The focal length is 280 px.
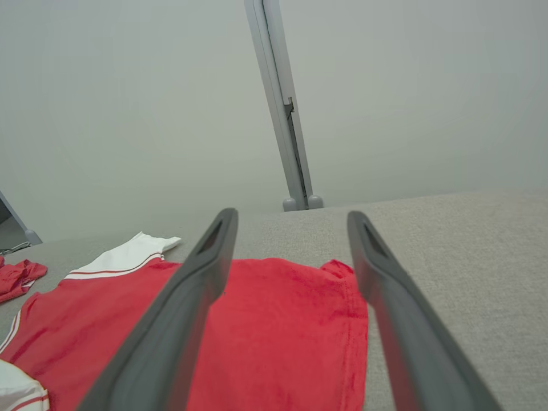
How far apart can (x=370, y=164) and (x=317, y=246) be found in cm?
39.1

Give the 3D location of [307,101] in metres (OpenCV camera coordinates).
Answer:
(0.075, -0.235, 0.623)

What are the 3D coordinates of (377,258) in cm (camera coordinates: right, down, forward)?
(3.1, 1.6, 8.2)

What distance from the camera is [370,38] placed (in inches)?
20.98

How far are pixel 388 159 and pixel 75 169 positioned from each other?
88.7cm

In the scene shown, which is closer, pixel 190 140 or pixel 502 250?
pixel 502 250

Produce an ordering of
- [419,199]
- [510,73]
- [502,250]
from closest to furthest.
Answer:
[502,250], [419,199], [510,73]

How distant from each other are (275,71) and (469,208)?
473mm

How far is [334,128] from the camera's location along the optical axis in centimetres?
64.0

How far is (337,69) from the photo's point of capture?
22.68 inches

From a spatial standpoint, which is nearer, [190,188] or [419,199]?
[419,199]

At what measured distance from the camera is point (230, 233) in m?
0.095

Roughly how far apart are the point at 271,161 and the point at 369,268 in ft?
2.130

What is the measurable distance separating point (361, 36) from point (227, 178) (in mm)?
461

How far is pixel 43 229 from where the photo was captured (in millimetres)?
1028

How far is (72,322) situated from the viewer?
328mm

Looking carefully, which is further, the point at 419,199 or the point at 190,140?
the point at 190,140

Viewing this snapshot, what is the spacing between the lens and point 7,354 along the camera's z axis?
311mm

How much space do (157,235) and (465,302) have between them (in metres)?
0.476

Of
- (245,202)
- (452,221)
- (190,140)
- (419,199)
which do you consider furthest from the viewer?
(245,202)

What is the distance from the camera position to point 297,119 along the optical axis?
0.648m

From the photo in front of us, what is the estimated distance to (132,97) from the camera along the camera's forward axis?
2.302 feet

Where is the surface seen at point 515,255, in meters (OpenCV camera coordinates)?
(0.253, 0.053, 0.268)
